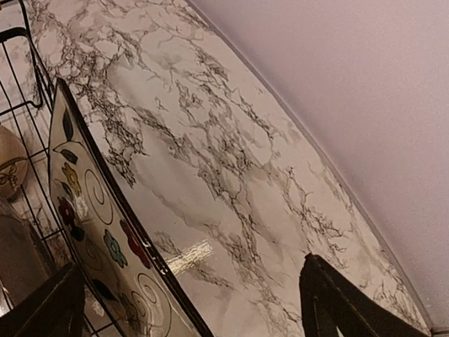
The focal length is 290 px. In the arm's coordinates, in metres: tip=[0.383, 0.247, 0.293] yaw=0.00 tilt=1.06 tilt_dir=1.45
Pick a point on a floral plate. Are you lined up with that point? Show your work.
Floral plate: at (130, 277)
Going straight down, the gripper lands at: (164, 290)
Gap right in the picture ≈ -0.020 m
Gap up in the picture ≈ 0.012 m
Picture right, in the arm's axes = (cos(yaw), sin(yaw)) = (cos(0.00), sin(0.00)) = (1.000, 0.000)
Picture up, in the arm's axes = (-sin(yaw), cos(yaw)) = (0.000, 1.000)
Move = gap right * picture right + gap up * picture up = -0.020 * (1.000, 0.000) + 0.012 * (0.000, 1.000) = (-0.020, 0.012) m
New position = tip + move = (0.383, 0.247) + (-0.020, 0.012) = (0.363, 0.259) m
Length of the move = sqrt((-0.020)^2 + 0.012^2) = 0.023 m
Lined up (within 0.02 m)? 0.023 >= 0.02, so no
